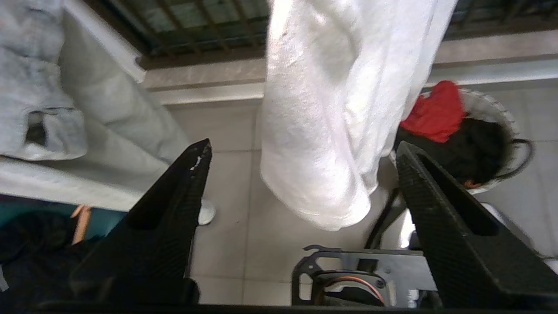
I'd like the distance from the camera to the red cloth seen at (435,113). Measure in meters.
Around 0.886 meters
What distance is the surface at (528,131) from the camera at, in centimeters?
Around 114.8 centimeters
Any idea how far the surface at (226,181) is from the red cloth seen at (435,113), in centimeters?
Around 90.8 centimeters
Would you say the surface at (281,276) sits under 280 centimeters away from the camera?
Yes
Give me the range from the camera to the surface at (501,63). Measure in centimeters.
Around 104.3 centimeters
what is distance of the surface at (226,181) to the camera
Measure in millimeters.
Around 1345 millimeters
